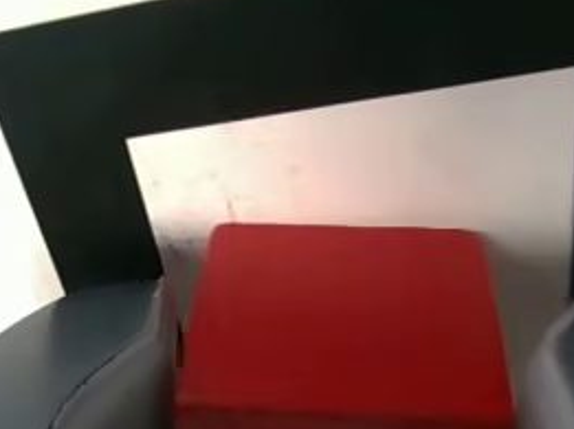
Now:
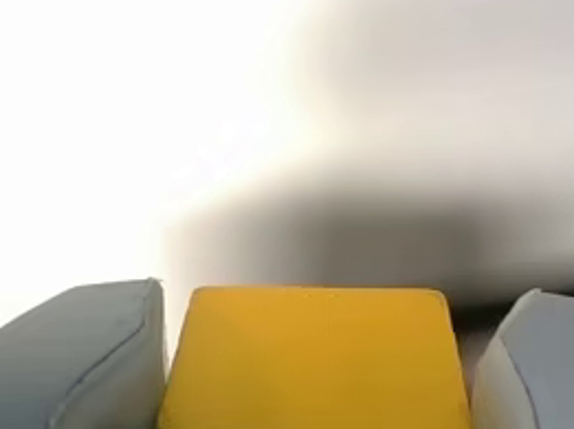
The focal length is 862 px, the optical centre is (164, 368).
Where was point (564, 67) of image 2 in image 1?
out of view
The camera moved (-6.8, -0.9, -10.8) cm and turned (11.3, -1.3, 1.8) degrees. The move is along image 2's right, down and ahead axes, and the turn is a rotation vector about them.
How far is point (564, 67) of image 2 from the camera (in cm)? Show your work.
Match in image 1: out of view, so can't triangulate
Depth ≈ 19.1 cm
